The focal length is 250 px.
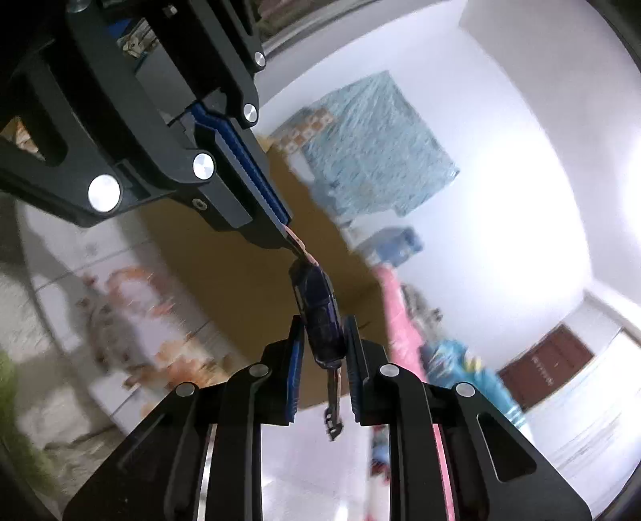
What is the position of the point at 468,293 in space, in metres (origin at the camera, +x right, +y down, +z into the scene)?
(1.467, 0.311, 2.270)

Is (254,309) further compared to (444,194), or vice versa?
(444,194)

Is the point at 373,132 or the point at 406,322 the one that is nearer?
the point at 406,322

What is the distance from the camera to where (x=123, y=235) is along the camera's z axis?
0.170m

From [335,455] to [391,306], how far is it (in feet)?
1.812

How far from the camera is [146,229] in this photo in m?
0.199

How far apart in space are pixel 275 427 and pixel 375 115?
2.376 meters

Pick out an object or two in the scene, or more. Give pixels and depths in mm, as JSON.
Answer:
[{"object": "watch case", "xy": [319, 317], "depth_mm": 107}]

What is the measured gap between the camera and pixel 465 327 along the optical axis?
2366 millimetres

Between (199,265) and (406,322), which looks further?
(406,322)

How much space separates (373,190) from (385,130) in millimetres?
592

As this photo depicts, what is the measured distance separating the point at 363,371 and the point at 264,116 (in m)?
2.085

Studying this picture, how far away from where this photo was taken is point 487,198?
6.574 ft

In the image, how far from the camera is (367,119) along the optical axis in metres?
1.972

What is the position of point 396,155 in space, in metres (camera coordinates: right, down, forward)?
(0.624, -0.990, 2.035)

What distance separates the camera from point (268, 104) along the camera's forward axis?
1.569 metres

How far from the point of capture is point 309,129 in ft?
6.277

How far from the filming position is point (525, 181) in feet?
6.218
